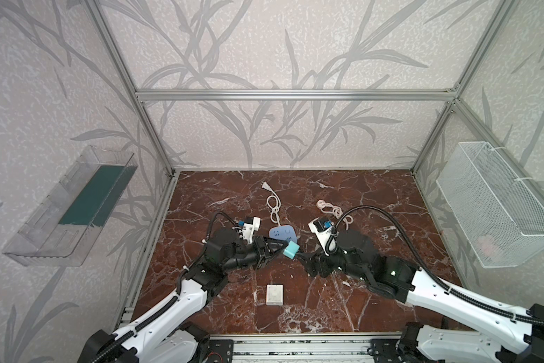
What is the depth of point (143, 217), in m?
1.069
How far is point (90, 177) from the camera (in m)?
0.765
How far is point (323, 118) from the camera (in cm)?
107.9
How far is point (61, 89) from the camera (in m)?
0.670
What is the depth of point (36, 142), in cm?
60.0
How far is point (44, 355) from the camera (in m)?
0.619
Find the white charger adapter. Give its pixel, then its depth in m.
(274, 297), 0.835 m
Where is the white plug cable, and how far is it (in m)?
(273, 202), 1.115 m
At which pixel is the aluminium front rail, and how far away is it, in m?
(366, 351), 0.737 m
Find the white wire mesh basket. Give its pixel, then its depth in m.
(510, 233), 0.624 m
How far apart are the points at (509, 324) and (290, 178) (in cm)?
90.4
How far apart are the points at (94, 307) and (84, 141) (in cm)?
50.1
